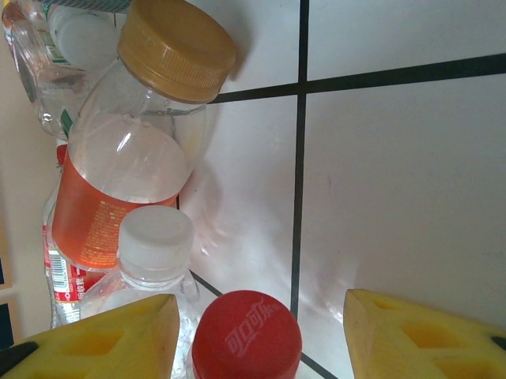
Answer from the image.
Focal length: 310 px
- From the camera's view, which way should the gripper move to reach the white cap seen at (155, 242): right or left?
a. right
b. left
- b. left
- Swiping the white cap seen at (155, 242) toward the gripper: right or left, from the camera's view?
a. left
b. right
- b. right
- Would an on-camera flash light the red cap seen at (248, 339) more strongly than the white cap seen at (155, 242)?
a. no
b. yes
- b. yes
